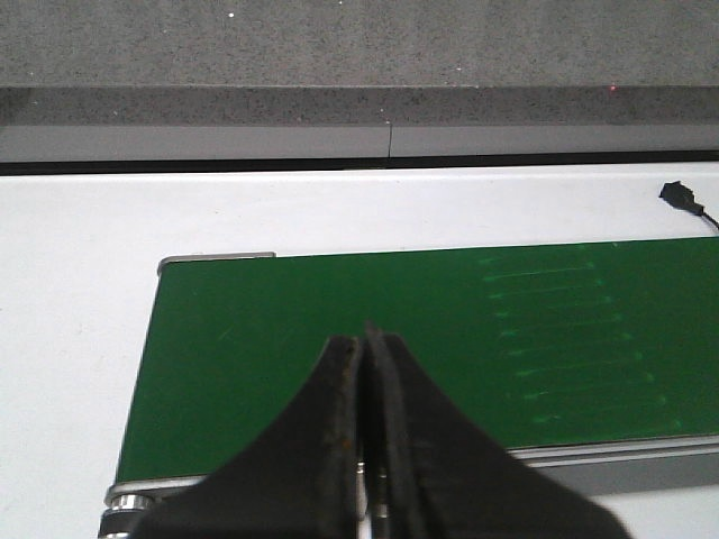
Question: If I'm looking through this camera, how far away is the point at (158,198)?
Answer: Close to 52.9 centimetres.

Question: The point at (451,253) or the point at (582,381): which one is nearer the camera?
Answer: The point at (582,381) is nearer.

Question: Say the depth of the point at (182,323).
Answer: Its depth is about 34.3 centimetres.

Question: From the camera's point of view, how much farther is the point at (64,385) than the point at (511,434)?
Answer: Around 8.4 centimetres, I think.

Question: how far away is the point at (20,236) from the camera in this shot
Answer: It's about 48.6 centimetres away.

